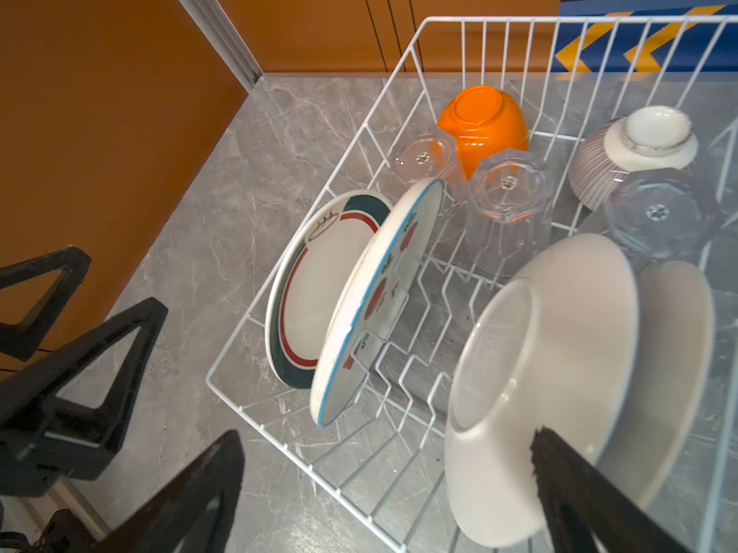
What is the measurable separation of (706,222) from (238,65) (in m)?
0.808

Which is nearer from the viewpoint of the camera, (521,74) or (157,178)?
(521,74)

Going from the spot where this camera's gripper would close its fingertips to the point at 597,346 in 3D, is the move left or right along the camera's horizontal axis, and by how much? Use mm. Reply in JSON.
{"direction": "right", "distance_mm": 101}

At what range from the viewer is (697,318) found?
0.135 metres

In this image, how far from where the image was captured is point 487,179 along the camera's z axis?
0.260 meters

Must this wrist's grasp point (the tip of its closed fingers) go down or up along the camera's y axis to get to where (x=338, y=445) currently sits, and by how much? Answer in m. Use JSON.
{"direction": "down", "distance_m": 0.116}

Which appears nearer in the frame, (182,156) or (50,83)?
(50,83)

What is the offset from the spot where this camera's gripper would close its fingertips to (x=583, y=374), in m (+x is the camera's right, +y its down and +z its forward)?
(0.094, -0.006, 0.042)

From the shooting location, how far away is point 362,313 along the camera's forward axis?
18.0cm

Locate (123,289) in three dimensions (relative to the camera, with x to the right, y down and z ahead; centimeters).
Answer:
(-45.6, 2.1, 61.3)

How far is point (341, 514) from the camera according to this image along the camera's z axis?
1.021 ft

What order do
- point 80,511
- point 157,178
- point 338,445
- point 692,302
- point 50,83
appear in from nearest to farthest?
point 692,302, point 338,445, point 80,511, point 50,83, point 157,178

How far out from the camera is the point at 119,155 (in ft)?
1.835

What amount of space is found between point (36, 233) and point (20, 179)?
2.98 inches

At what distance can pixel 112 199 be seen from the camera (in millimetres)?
567

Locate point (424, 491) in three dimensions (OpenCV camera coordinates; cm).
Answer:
(5.3, 18.8, 29.2)

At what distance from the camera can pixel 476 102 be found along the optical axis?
13.18 inches

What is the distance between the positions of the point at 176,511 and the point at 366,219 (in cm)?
23.1

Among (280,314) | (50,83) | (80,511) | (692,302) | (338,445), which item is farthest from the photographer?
(50,83)

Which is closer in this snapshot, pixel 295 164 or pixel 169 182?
pixel 295 164

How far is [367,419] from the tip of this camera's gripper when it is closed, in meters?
0.257

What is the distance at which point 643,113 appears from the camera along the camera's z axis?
263 millimetres

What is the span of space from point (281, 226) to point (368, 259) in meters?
0.340

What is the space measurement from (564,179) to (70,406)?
0.453 m

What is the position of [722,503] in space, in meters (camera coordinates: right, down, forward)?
(0.263, 0.158, 0.218)

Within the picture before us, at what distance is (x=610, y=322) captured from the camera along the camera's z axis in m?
0.137

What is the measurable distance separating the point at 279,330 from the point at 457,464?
14.9cm
